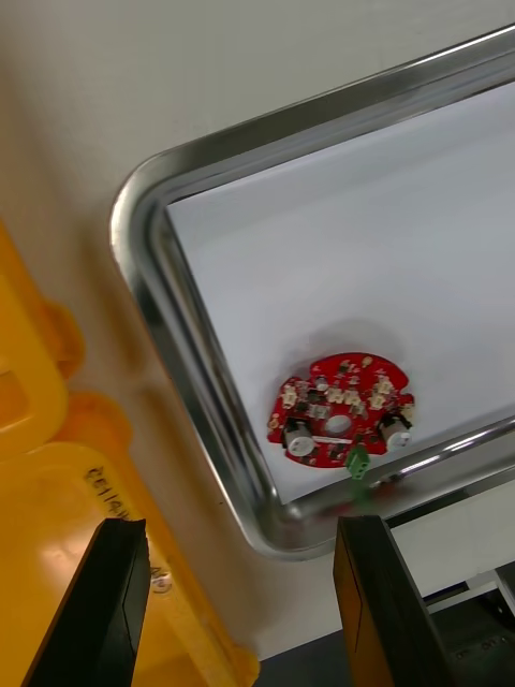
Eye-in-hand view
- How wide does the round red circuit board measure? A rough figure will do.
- 97 millimetres or so.
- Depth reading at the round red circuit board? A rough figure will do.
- Its depth is about 261 millimetres.
